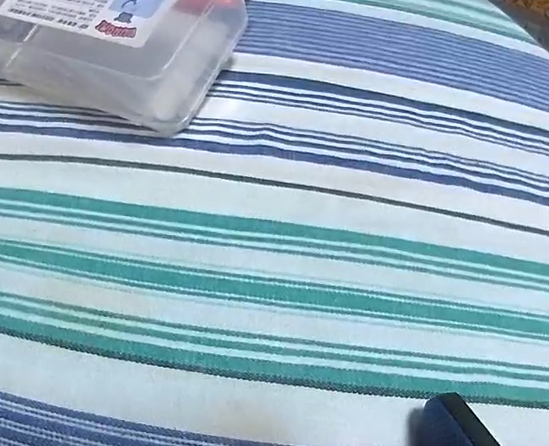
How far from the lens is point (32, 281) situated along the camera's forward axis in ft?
0.412

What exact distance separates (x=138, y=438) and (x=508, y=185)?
146mm

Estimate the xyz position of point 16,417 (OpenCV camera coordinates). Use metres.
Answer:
(-0.058, 0.045, 0.102)

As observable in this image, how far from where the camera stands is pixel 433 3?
0.263 metres

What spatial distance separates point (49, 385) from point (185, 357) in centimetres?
3.3

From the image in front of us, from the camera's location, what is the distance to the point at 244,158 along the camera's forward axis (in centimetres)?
16.3

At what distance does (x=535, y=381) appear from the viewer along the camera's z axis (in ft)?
0.407

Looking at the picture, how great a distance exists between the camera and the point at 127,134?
16.6 cm

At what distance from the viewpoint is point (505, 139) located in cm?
19.0

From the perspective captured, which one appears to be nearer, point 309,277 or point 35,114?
point 309,277

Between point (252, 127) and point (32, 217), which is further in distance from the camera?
point (252, 127)

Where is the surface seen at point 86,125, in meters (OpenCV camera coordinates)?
(-0.064, -0.034, 0.167)

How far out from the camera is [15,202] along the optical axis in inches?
5.60

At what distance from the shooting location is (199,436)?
10.6cm

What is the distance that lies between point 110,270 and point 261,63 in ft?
0.358

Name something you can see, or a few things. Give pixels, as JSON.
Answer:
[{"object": "clear box", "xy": [111, 29]}]

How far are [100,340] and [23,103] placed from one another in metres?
0.105

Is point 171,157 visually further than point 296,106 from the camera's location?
No
